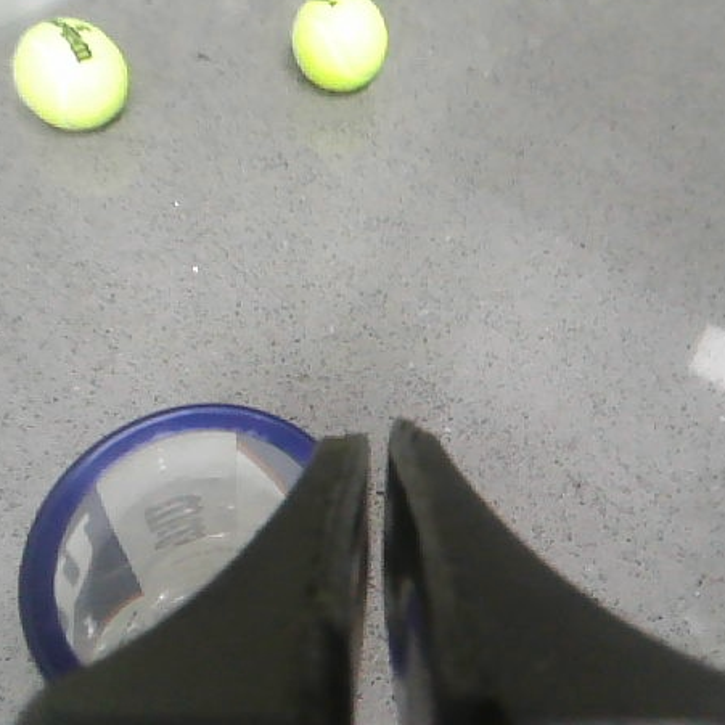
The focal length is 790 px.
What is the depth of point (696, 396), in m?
0.469
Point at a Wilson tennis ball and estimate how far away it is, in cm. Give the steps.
Pixel: (71, 73)
Edges: (70, 18), (70, 129)
Size in pixels = 129 - 18 = 111 px
Actual size ≈ 6.7 cm
Depth = focal length * actual size / size in pixels = 790 * 6.7 / 111 = 47.7 cm
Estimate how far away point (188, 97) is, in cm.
55.4
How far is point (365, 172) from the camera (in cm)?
53.6
